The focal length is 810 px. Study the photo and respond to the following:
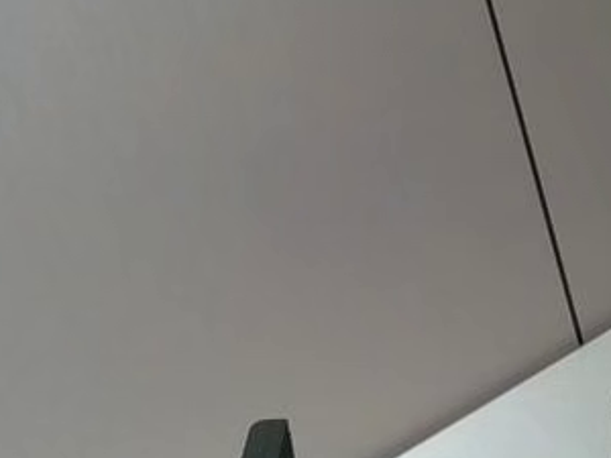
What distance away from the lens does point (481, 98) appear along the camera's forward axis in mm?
524

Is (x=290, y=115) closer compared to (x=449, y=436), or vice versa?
(x=290, y=115)

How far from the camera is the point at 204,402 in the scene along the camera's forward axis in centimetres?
50.8

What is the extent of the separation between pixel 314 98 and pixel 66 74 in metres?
0.139

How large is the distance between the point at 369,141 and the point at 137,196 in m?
0.143

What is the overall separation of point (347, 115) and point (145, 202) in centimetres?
13.0

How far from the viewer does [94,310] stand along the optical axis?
47.5cm

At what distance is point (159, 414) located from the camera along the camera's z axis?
50.1 centimetres

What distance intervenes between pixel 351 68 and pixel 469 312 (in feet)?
0.627

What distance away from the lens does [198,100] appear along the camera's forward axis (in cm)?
46.8

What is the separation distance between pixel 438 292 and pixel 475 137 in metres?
0.108

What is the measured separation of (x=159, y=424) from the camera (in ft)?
1.647

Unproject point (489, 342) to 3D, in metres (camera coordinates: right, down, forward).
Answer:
(0.131, 0.081, 0.567)

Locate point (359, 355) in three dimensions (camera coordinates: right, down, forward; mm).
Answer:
(36, 82, 536)

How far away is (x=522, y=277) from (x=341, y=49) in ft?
0.695

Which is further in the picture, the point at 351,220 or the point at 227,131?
the point at 351,220

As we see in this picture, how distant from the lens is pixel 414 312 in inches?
21.35

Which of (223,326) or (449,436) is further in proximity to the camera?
(449,436)

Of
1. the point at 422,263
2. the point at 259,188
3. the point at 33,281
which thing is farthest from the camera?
the point at 422,263

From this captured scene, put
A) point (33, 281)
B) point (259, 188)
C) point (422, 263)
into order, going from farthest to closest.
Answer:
point (422, 263) → point (259, 188) → point (33, 281)

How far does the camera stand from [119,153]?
461mm

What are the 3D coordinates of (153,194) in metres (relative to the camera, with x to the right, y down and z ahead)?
(-0.084, -0.020, 0.472)

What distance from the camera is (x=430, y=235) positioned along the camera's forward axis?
1.751 ft
